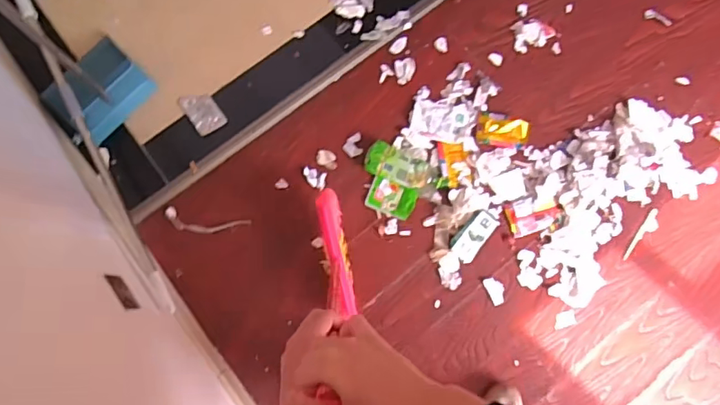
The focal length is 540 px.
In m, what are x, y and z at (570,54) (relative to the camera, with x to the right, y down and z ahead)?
(0.594, -0.419, 1.537)

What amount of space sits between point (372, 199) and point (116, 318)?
0.681m

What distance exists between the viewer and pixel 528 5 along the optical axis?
1.536m

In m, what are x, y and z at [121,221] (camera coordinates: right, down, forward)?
(-0.570, 0.044, 1.261)

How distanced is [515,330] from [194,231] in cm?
85.9

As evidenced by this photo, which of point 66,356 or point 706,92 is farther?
point 706,92

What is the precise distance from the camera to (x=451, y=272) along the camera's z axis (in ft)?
4.567

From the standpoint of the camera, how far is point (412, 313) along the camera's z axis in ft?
4.527

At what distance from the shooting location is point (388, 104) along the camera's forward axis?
146.3 cm

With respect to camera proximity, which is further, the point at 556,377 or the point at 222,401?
the point at 556,377

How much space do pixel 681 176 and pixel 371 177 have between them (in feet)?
2.699

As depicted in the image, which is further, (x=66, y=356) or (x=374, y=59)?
(x=374, y=59)

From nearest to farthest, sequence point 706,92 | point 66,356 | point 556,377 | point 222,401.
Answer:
point 66,356 → point 222,401 → point 556,377 → point 706,92

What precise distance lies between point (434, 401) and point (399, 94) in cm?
116.1

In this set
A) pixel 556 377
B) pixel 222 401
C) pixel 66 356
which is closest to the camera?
pixel 66 356

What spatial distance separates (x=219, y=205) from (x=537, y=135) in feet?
2.843

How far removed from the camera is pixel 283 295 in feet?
4.556

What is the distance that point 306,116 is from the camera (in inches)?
56.80

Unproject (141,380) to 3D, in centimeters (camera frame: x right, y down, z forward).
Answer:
(-41.1, 33.3, 99.9)

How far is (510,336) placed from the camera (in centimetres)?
138.7

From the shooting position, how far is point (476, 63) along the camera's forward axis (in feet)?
4.888

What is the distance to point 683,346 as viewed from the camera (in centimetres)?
139.6

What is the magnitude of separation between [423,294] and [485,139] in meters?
0.448
